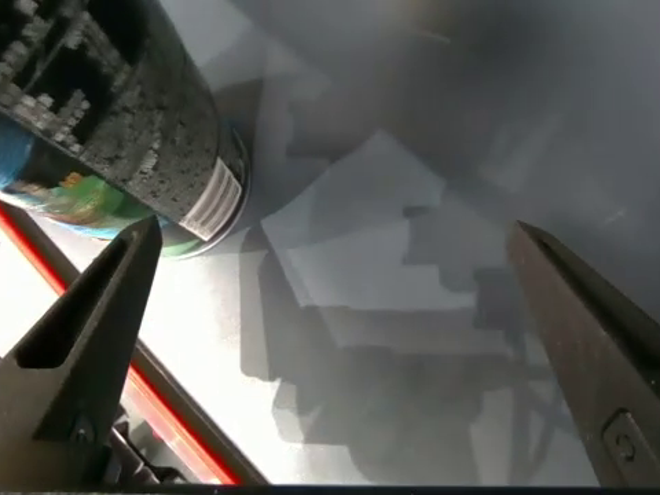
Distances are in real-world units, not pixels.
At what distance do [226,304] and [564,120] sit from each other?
0.167 meters

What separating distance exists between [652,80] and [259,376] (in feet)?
0.709

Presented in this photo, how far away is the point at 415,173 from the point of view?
0.193 m

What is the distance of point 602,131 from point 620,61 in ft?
0.120

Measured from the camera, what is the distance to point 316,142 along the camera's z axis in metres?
0.193

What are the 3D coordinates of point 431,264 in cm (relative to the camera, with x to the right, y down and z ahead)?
(4.1, 0.7, 18.5)

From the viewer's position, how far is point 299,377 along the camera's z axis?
0.176 meters

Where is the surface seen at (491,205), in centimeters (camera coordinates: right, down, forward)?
(6.8, -1.8, 19.2)

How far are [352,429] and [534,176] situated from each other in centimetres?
13.0

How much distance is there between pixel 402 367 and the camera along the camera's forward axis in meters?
0.177

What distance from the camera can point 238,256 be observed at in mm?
184

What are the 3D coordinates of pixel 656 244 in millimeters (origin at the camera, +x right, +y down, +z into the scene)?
(135, -1, 191)

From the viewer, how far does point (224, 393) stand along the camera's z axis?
17.6cm

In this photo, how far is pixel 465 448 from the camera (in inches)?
6.78

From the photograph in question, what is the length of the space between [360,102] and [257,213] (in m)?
0.068

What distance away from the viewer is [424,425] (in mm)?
173

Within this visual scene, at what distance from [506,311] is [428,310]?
0.031 m

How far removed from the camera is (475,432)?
173 mm
